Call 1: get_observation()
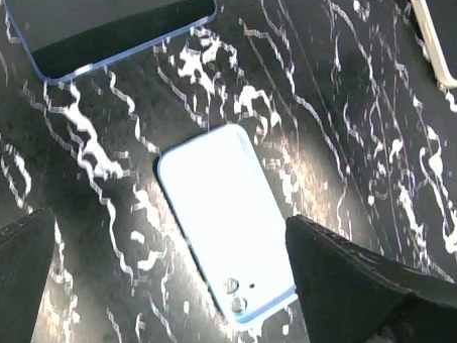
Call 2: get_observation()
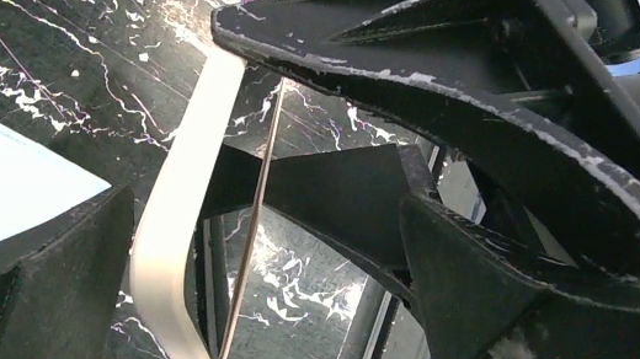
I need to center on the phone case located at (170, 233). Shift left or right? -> That's left.
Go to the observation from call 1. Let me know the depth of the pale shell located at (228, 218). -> The depth is 31.2 centimetres.
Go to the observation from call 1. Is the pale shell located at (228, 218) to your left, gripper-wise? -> No.
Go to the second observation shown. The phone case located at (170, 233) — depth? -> Roughly 10.1 centimetres.
